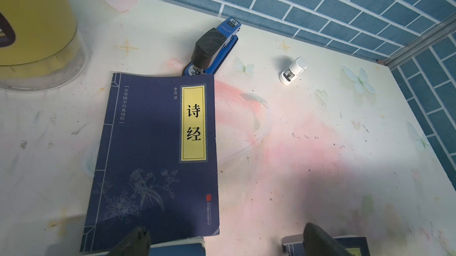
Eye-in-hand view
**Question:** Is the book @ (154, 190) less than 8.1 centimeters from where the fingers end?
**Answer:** No.

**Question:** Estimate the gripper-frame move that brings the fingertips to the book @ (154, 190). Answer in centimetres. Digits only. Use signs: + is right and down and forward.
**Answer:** -7.8, 4.9, 7.7

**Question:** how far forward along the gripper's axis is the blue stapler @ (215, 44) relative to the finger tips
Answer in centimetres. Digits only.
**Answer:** 19.3

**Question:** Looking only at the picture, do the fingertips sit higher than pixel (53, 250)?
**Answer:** Yes.

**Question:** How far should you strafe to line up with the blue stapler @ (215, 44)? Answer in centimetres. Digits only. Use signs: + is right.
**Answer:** -1.5

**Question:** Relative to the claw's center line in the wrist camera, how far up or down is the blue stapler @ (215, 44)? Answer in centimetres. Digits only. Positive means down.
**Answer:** -8.2

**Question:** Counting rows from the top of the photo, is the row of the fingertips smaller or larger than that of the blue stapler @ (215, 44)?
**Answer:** Larger.

